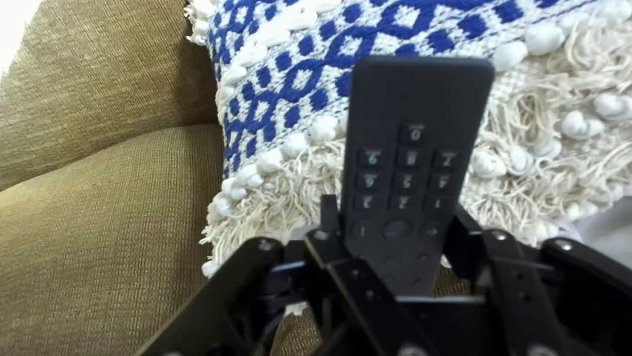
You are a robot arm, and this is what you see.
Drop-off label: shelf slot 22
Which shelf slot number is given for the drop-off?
The drop-off is shelf slot 22.
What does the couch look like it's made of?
Brown woven fabric
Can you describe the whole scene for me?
A black gripper is holding a dark remote control with number buttons, which appears upside down in the view. Behind it is a white and blue patterned pillow with shaggy fringe and small tufts. A brown upholstered couch fills the left side.
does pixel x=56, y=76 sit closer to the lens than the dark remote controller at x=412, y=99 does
No
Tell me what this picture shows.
The picture shows a black gripper holding a dark remote in front of a decorative pillow on a brown couch.
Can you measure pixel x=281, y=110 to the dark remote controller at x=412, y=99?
0.162 m
